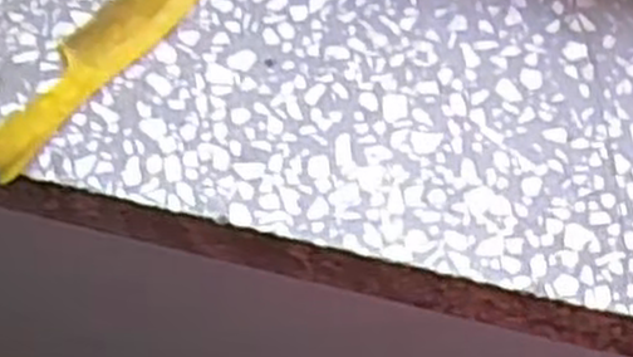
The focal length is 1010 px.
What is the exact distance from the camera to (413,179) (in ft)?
1.512

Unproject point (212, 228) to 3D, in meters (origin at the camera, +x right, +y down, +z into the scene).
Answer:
(-0.047, 0.023, 0.471)

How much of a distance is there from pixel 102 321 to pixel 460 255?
3.102 ft

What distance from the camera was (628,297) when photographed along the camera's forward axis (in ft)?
1.413

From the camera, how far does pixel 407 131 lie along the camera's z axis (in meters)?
0.473

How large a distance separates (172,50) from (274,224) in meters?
0.107

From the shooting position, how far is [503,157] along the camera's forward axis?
1.523ft

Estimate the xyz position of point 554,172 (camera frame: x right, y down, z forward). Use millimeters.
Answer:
(111, -3, 460)

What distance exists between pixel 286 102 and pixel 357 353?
0.873 metres

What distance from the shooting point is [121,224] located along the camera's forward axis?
0.484 metres

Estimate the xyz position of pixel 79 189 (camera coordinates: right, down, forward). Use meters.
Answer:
(-0.106, 0.005, 0.465)

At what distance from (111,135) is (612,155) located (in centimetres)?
23.4

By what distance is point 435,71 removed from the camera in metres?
0.488

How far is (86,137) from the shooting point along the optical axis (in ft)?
1.560

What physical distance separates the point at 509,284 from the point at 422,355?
2.891ft

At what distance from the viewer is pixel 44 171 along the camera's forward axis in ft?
1.532

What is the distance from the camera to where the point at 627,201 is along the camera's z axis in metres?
0.452

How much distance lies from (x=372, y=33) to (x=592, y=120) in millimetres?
116
